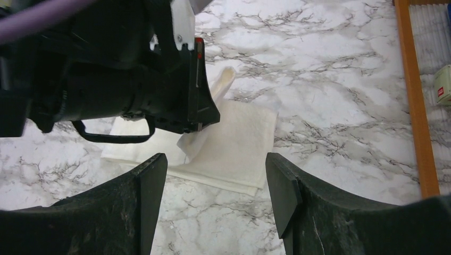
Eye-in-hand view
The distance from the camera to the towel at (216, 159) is 40.5 cm.
